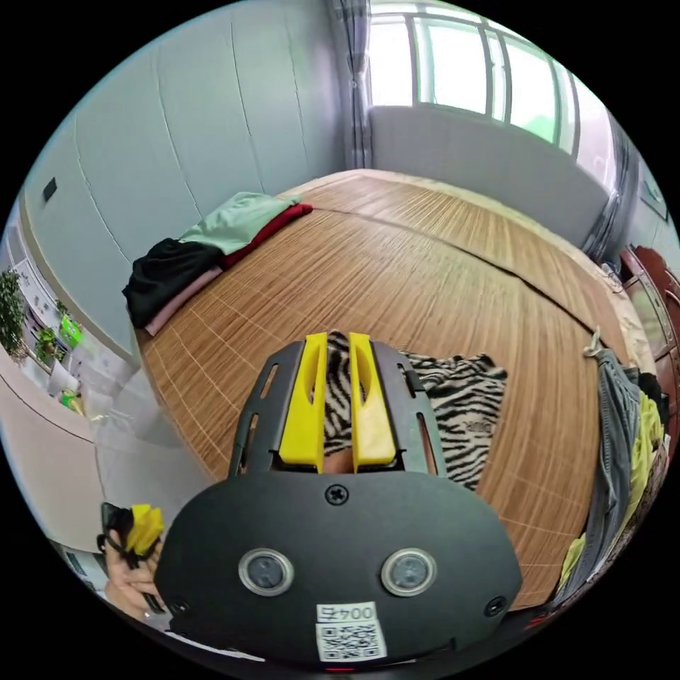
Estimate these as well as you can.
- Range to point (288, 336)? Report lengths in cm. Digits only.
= 31.9
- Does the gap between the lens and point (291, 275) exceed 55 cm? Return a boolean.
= false
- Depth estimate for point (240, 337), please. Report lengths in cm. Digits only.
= 32.3
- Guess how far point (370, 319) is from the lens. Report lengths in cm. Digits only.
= 32.8
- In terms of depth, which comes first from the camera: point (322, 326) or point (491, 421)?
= point (491, 421)
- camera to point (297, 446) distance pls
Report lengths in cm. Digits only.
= 6.3
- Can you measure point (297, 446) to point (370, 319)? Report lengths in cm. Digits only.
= 28.4
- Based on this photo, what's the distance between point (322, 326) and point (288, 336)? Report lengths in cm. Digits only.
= 5.9
